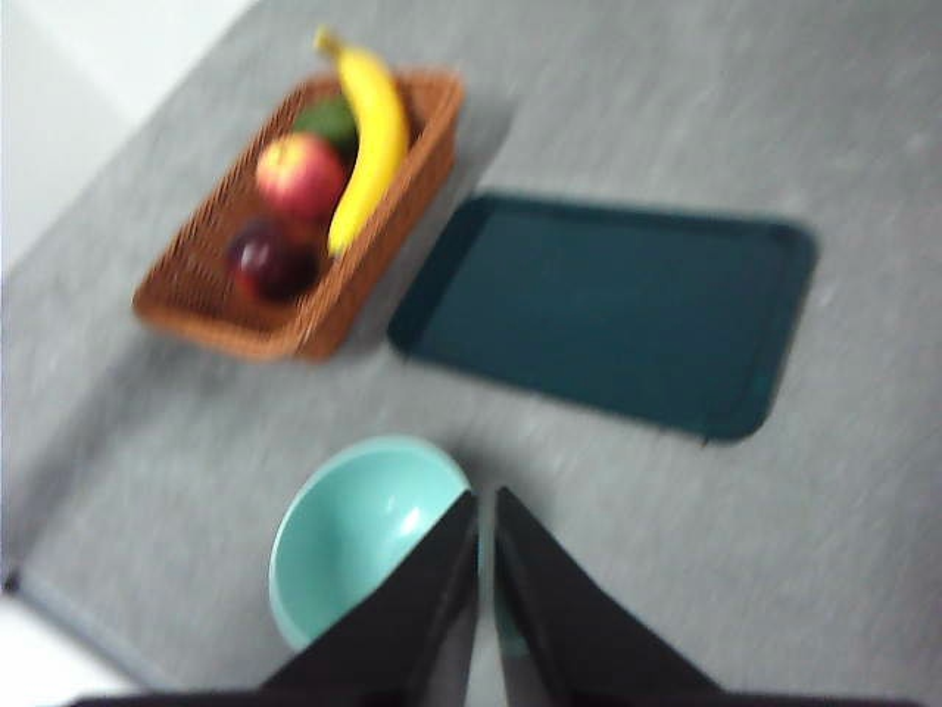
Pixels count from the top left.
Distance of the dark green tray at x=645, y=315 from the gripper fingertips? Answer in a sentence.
The separation between the fingertips and the dark green tray at x=645, y=315 measures 326 mm.
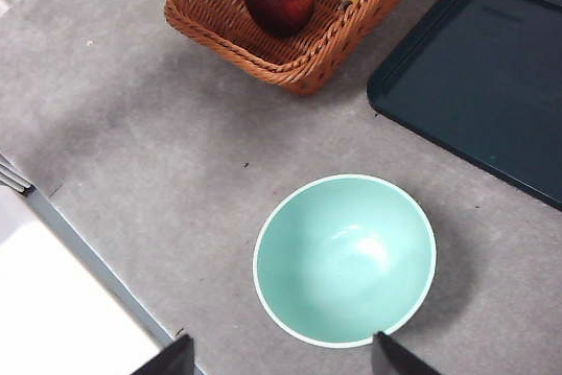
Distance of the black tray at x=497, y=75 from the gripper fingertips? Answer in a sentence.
The separation between the fingertips and the black tray at x=497, y=75 measures 348 mm.
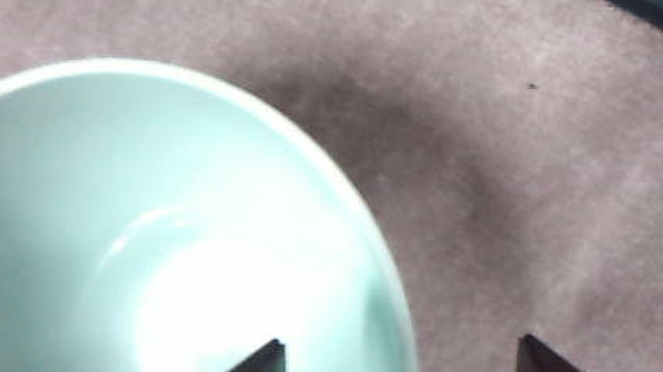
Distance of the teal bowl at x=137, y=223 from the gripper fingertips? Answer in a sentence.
The separation between the fingertips and the teal bowl at x=137, y=223 measures 82 mm.
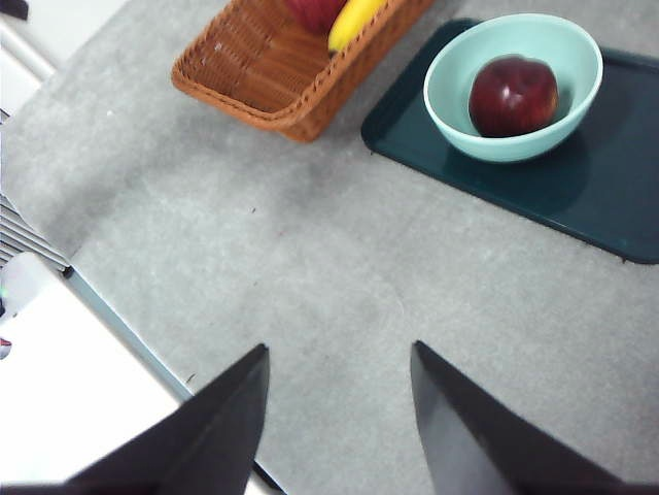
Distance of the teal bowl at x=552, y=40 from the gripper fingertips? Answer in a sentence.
The separation between the fingertips and the teal bowl at x=552, y=40 measures 325 mm.
